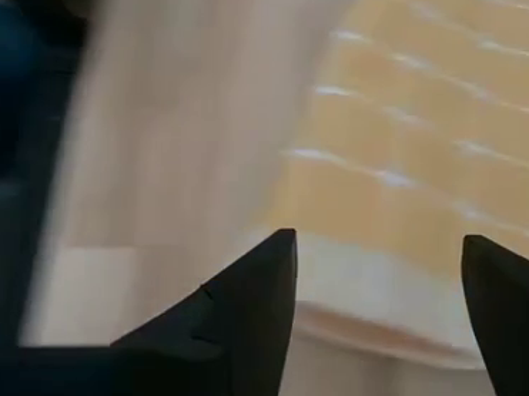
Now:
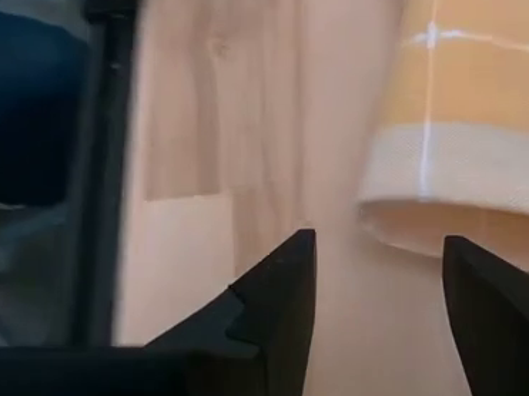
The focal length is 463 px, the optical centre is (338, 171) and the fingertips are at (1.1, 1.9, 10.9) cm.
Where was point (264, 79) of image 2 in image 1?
[181, 153]
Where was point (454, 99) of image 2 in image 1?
[304, 211]
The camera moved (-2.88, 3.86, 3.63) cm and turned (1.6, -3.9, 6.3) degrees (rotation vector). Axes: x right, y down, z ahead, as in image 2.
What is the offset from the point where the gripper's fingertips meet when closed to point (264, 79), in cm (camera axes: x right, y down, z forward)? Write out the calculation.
In image 1: (181, 153)
Lens distortion: small
With the camera's turn undone = (181, 153) rotated by (-1.6, 3.9, -6.3) degrees = (215, 181)
Parallax in y = 181 - 79 = 102 px
Pixels from centre = 181 - 171 = 10 px
Depth = (focal length * move down - pixels from centre * move ahead) / parallax = (463 * 3.86 - 10 * 3.63) / 102 = (1787.18 - 36.3) / 102 = 1750.88 / 102 = 17.2 cm
Right of the camera = (x - centre x) * depth / focal length = (264 - 338) * 17.2 / 463 = -2.7 cm
Down from the camera = (y - centre y) * depth / focal length = (79 - 171) * 17.2 / 463 = -3.4 cm
Offset = (right, down, depth) - fingertips = (-2.7, -3.4, 17.2) - (1.1, 1.9, 10.9) = (-3.8, -5.3, 6.3) cm
Would closing now pinch that exact spot? no
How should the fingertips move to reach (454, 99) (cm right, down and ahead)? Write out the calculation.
In image 1: (304, 211)
Lens distortion: small
With the camera's turn undone = (304, 211) rotated by (-1.6, 3.9, -6.3) degrees = (341, 226)
Parallax in y = 226 - 99 = 127 px
Pixels from centre = 226 - 171 = 55 px
Depth = (focal length * move down - pixels from centre * move ahead) / parallax = (463 * 3.86 - 55 * 3.63) / 127 = (1787.18 - 199.65) / 127 = 1587.53 / 127 = 12.5 cm
Right of the camera = (x - centre x) * depth / focal length = (454 - 338) * 12.5 / 463 = 3.1 cm
Down from the camera = (y - centre y) * depth / focal length = (99 - 171) * 12.5 / 463 = -1.9 cm
Offset = (right, down, depth) - fingertips = (3.1, -1.9, 12.5) - (1.1, 1.9, 10.9) = (2.0, -3.8, 1.6) cm
Would closing now pinch that exact spot? no
